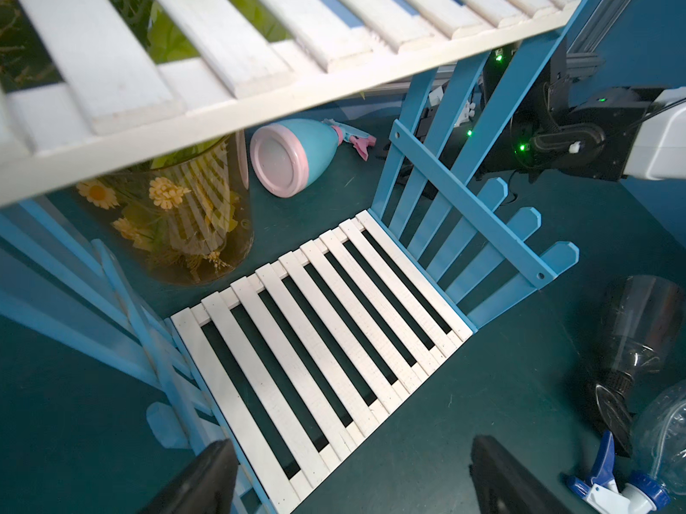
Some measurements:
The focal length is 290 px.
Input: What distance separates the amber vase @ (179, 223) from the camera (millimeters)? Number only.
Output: 247
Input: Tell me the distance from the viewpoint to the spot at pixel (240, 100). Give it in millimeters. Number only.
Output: 77
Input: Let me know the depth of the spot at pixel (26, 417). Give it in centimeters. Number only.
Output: 25.3
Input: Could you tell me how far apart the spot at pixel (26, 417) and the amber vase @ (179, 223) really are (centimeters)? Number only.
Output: 20.4
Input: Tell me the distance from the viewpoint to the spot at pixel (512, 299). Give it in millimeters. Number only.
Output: 274
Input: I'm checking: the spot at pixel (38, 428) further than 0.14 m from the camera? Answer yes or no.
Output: Yes.
